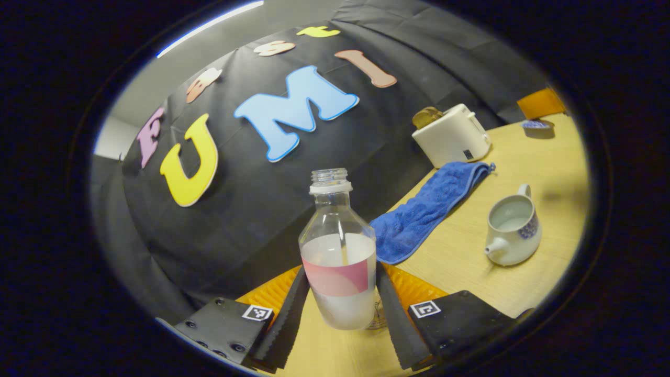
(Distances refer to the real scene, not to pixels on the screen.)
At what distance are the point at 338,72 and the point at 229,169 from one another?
0.574m

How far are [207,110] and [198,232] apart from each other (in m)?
0.547

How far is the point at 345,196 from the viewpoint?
0.110m

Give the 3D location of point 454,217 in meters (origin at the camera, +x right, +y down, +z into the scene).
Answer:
(0.236, 0.058, 0.270)

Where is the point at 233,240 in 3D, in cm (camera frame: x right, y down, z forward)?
(-34.2, 18.3, 46.1)

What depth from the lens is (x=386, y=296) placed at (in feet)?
0.274

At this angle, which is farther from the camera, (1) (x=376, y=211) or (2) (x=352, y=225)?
(1) (x=376, y=211)

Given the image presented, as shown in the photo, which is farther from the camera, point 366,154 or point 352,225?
point 366,154

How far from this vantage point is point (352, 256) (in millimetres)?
96

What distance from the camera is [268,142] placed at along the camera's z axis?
468 mm

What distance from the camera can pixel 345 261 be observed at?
94 mm

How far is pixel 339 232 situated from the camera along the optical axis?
0.101m

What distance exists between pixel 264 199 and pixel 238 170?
13.8cm

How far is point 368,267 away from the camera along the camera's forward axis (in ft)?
0.333

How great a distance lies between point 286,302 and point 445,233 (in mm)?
292

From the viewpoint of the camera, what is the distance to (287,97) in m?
0.472

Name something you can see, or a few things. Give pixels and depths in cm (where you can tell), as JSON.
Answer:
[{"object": "water bottle", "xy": [339, 262]}, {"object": "teapot", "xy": [510, 230]}, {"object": "white toaster", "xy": [453, 135]}, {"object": "blue cloth", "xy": [426, 209]}, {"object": "coaster", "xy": [376, 320]}, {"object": "wooden table", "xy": [460, 252], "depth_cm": 18.9}]
